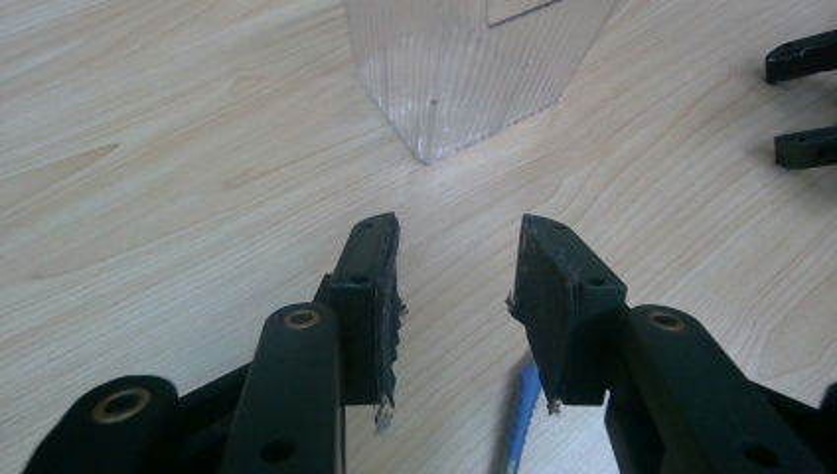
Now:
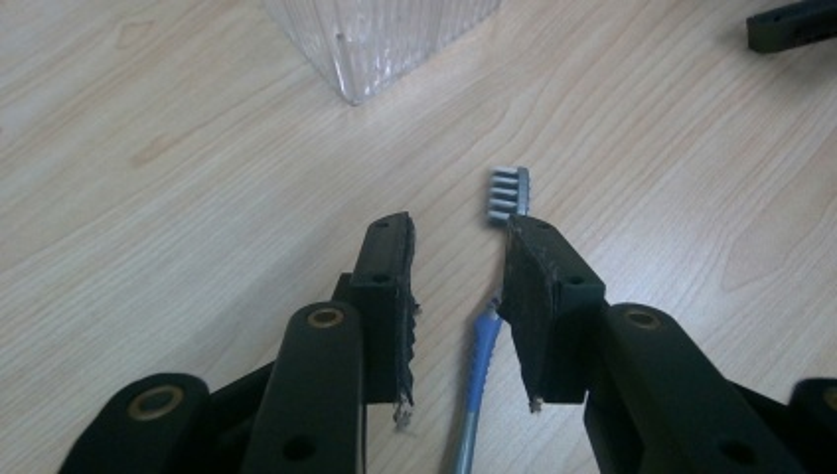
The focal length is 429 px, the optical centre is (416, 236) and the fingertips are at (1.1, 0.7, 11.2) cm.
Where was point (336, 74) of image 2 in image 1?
[417, 133]
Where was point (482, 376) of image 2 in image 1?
[525, 426]
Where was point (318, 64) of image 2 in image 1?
[400, 125]
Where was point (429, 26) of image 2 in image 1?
[496, 109]
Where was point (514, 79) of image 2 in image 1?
[567, 162]
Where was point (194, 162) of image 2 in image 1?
[278, 193]
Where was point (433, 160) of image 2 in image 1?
[491, 221]
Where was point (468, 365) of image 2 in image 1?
[511, 413]
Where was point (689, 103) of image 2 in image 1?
[723, 202]
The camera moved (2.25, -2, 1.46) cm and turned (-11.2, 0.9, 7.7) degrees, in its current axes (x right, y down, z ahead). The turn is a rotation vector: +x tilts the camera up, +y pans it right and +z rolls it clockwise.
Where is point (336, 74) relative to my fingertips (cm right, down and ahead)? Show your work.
Same point in image 1: (417, 133)
Lens distortion: small
Without the rotation = (417, 133) rotated by (11.2, -0.9, -7.7) degrees = (389, 40)
Shift in x = 389 - 336 = 53 px
Pixels from centre = 389 - 416 = -27 px
Depth = (focal length · move right - pixels from centre · move ahead) / shift = (429 · 2.25 - (-27) · 1.46) / 53 = (965.25 - (-39.42)) / 53 = 1004.67 / 53 = 19.0 cm
Right of the camera = (x - centre x) · depth / focal length = (336 - 416) · 19.0 / 429 = -3.5 cm
Down from the camera = (y - centre y) · depth / focal length = (74 - 236) · 19.0 / 429 = -7.2 cm
Offset = (right, down, depth) - fingertips = (-3.5, -7.2, 19.0) - (1.1, 0.7, 11.2) = (-4.6, -7.9, 7.8) cm
Between the fingers? no
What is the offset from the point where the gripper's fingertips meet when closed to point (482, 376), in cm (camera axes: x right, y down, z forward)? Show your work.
Same point in image 1: (525, 426)
Lens distortion: small
Without the rotation = (525, 426) rotated by (11.2, -0.9, -7.7) degrees = (529, 318)
Shift in y = 318 - 376 = -58 px
Pixels from centre = 318 - 236 = 82 px
Depth = (focal length · move down - pixels from centre · move ahead) / shift = (429 · (-2) - 82 · 1.46) / (-58) = (-858 - 119.72) / (-58) = -977.72 / (-58) = 16.9 cm
Right of the camera = (x - centre x) · depth / focal length = (482 - 416) · 16.9 / 429 = 2.6 cm
Down from the camera = (y - centre y) · depth / focal length = (376 - 236) · 16.9 / 429 = 5.5 cm
Offset = (right, down, depth) - fingertips = (2.6, 5.5, 16.9) - (1.1, 0.7, 11.2) = (1.5, 4.8, 5.7) cm
Between the fingers? no
